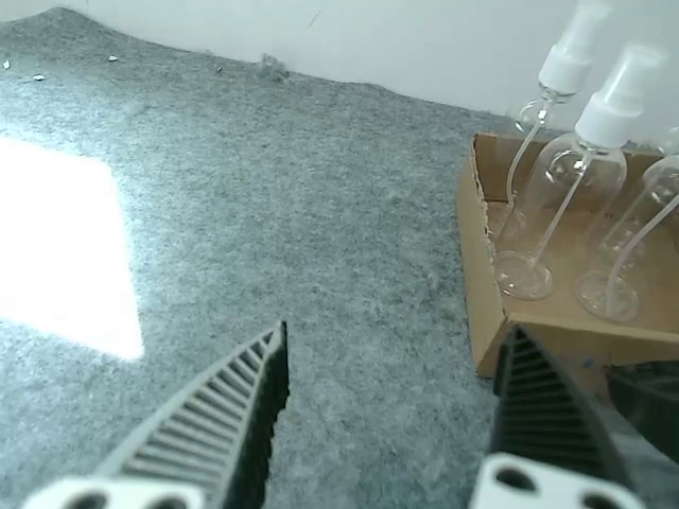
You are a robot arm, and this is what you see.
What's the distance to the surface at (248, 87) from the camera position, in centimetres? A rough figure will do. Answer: 45 centimetres.
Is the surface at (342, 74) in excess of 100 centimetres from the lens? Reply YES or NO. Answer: NO.
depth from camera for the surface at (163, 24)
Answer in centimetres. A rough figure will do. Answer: 49 centimetres.
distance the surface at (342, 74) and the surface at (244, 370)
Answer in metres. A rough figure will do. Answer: 0.42 metres.
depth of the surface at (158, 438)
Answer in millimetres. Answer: 84 millimetres.
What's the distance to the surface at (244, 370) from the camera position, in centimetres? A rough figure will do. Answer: 10 centimetres.
